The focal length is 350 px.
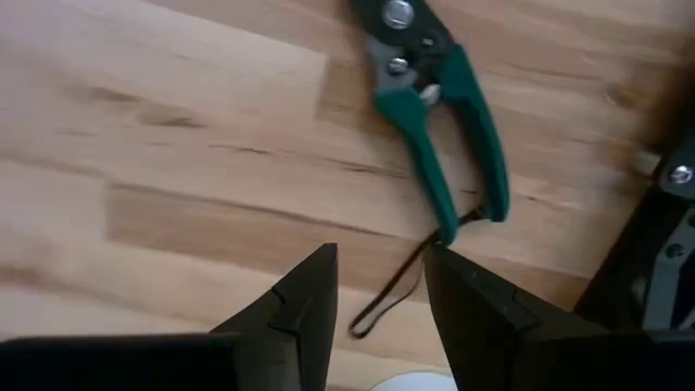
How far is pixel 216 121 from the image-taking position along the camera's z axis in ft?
0.60

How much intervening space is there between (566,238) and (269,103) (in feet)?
0.65

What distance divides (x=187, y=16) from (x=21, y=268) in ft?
0.61

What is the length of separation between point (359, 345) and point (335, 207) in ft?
0.36

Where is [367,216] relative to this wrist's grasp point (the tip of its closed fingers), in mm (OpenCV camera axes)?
(-3, -6, 100)

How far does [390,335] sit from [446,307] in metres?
0.17

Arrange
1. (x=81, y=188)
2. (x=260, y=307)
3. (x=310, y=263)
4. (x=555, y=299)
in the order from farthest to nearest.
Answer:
1. (x=555, y=299)
2. (x=81, y=188)
3. (x=310, y=263)
4. (x=260, y=307)

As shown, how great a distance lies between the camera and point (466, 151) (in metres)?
0.20

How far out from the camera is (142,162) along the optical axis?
0.622ft

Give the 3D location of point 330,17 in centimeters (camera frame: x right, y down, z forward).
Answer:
(-1.1, -8.4, 16.6)

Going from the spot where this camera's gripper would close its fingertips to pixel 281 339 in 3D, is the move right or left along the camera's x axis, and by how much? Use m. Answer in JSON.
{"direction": "left", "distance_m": 0.021}

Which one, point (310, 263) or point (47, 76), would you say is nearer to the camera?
point (310, 263)

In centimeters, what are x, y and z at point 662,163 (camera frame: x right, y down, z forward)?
(16.2, -1.6, 18.2)

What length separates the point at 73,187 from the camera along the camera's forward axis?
19.3 cm

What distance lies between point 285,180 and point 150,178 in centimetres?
7.4

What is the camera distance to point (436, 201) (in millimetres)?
197

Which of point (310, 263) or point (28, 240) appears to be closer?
point (310, 263)

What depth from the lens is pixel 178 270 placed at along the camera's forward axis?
0.715ft

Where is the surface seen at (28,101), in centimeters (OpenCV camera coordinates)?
(-16.4, -4.7, 17.5)

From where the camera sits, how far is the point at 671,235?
0.634 feet

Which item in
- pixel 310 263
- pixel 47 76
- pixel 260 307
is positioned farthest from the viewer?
pixel 47 76

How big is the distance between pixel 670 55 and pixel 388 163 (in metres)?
0.16

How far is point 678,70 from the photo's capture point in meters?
0.18

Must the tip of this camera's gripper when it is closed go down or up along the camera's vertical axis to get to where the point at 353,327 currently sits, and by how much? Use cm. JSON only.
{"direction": "down", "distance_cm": 7.3}

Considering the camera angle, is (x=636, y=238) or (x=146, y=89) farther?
(x=636, y=238)

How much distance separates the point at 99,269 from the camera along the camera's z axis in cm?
21.5

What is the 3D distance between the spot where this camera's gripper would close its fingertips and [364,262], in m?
0.12
